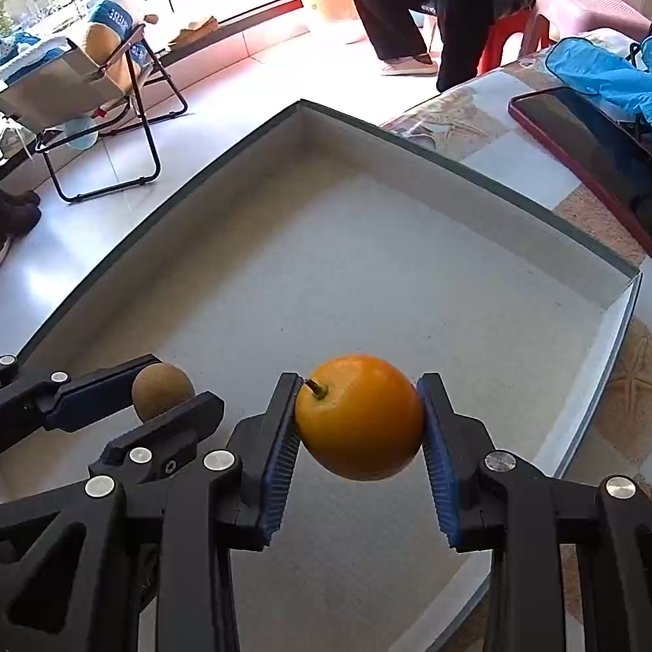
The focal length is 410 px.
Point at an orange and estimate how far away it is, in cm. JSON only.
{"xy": [357, 410], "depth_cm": 9.3}
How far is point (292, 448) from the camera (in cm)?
9.8
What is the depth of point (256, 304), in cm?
19.1
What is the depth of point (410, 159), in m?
0.205
